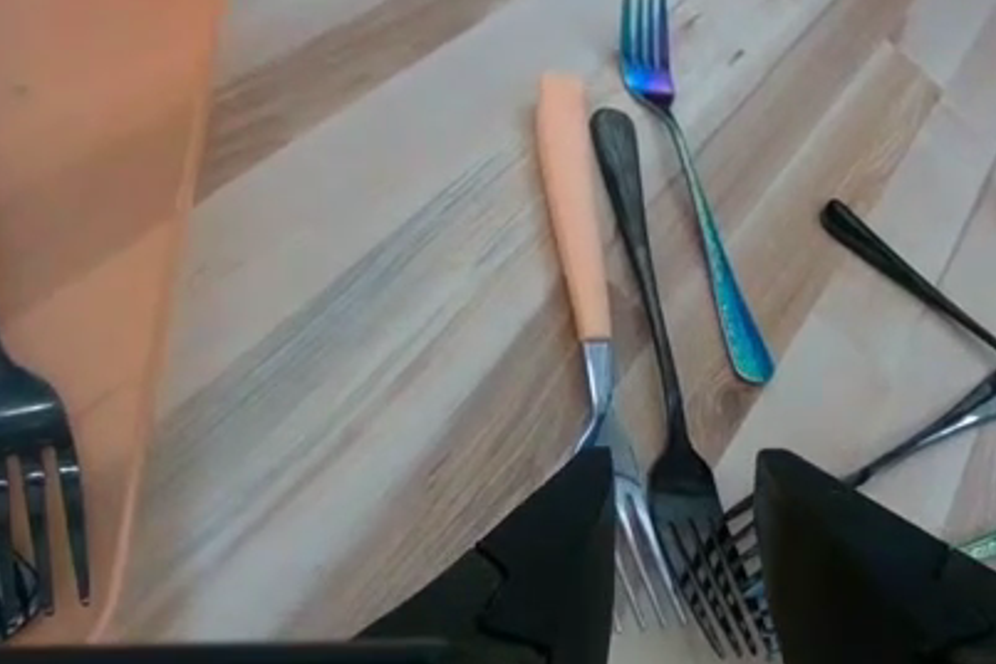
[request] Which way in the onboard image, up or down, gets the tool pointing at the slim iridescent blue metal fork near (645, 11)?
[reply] up
